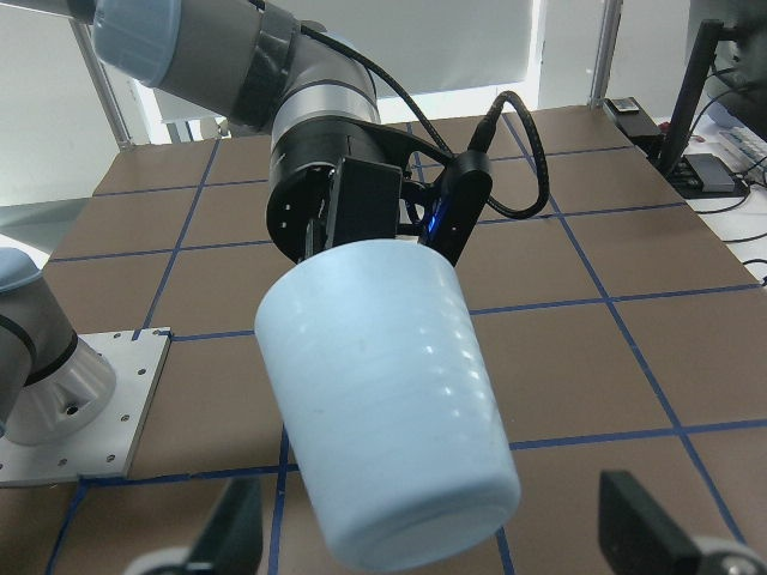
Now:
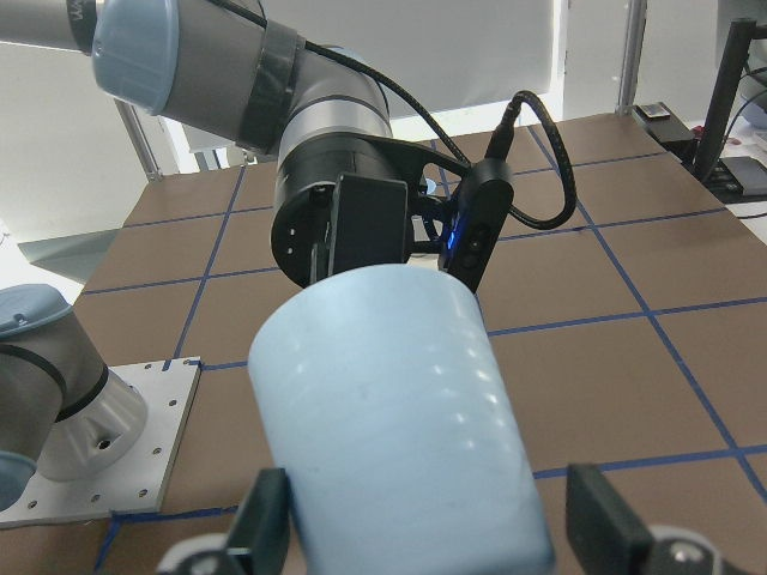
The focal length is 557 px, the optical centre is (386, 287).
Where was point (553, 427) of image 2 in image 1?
[512, 403]
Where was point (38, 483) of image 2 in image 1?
[5, 446]
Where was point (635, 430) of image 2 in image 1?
[589, 409]
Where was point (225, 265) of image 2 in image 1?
[197, 238]
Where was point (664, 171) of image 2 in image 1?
[630, 165]
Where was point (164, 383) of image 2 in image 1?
[133, 353]
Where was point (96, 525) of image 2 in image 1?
[63, 488]
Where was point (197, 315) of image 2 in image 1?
[167, 287]
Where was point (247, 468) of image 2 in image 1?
[216, 437]
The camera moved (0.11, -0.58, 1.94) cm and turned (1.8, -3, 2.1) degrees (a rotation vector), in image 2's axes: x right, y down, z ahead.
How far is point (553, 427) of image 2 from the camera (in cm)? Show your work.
In image 1: (512, 403)
Lens distortion: small
Corrected for the turn = (512, 403) rotated by (-1.8, 3, -2.1) degrees = (549, 418)
Disparity in y = 418 − 427 = -9 px, too small to triangulate
Estimated depth ≈ 67.8 cm
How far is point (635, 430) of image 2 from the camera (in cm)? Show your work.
In image 1: (589, 409)
Lens distortion: small
Corrected for the turn = (589, 409) rotated by (-1.8, 3, -2.1) degrees = (629, 422)
Disparity in y = 422 − 430 = -8 px, too small to triangulate
Estimated depth ≈ 65.7 cm
